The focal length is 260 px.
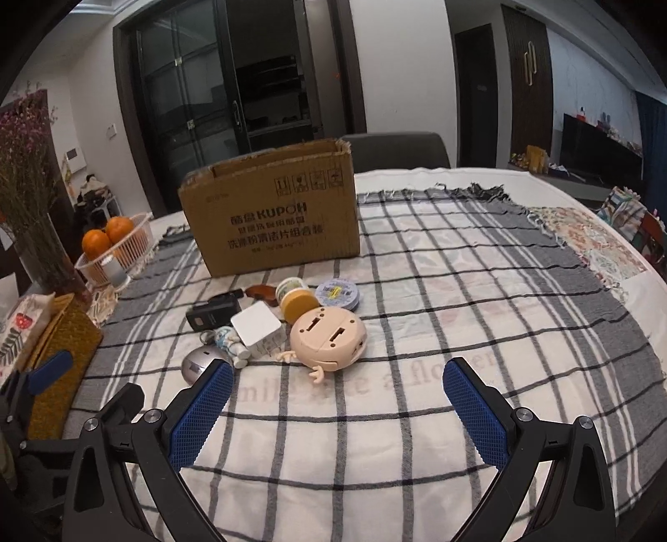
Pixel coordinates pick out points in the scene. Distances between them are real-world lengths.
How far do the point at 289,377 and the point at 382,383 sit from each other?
8.8 cm

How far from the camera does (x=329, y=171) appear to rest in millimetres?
281

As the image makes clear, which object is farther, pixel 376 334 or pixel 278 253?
pixel 278 253

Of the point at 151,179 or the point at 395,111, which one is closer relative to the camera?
the point at 395,111

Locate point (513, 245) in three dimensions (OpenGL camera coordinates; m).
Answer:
(0.292, 0.069, -0.350)

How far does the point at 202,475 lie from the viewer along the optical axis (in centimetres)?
15.6

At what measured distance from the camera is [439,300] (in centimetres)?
28.4

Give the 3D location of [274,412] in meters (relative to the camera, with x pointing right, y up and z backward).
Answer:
(-0.057, -0.112, -0.206)

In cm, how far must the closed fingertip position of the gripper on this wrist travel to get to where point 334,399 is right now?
10.3

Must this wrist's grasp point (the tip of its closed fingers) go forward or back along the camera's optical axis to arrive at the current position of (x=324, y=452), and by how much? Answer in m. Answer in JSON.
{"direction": "forward", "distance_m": 0.045}

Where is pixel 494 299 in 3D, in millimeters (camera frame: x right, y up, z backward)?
(192, -14, -272)

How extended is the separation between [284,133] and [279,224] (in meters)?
3.301

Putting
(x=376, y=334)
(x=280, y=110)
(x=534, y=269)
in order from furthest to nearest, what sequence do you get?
(x=280, y=110)
(x=534, y=269)
(x=376, y=334)

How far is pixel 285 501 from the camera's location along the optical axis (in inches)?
5.60

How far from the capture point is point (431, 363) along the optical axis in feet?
0.737

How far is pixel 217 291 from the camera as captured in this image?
350 mm

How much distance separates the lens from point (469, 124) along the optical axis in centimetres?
251.5

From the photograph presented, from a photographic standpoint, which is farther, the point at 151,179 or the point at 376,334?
the point at 151,179

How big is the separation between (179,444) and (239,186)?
0.291 m

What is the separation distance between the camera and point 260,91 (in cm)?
266.4

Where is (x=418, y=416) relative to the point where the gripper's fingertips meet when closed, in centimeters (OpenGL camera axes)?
(6.7, -7.1, -5.9)

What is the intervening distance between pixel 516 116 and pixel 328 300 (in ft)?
9.681

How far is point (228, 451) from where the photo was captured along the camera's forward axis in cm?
17.6

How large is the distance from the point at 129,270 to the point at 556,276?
33.01 inches

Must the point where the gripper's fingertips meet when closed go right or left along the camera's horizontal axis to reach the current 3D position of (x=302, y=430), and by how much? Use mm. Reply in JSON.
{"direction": "left", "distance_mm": 31}

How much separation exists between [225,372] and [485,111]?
136.81 inches

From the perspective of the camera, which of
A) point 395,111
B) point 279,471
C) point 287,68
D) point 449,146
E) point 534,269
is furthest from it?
point 287,68
